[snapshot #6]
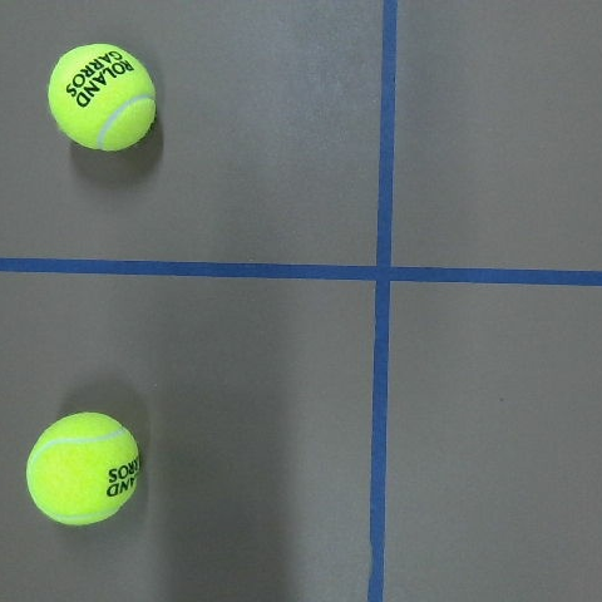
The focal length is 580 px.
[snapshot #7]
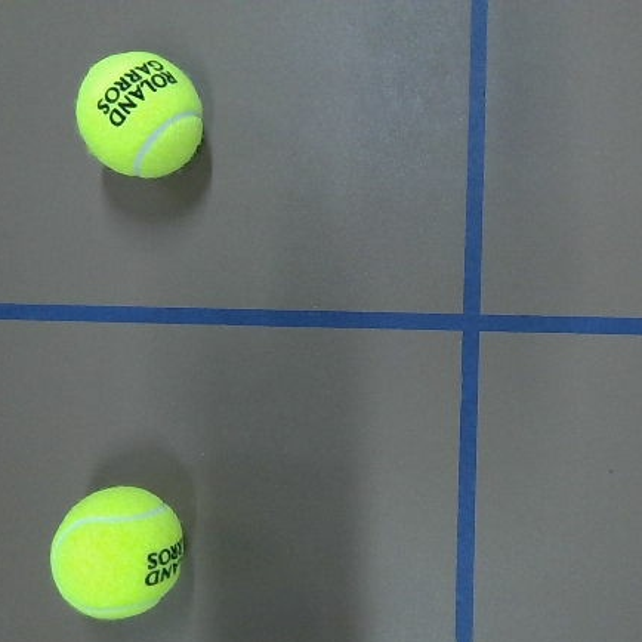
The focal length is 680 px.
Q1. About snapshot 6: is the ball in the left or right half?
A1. left

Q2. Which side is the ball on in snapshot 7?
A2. left

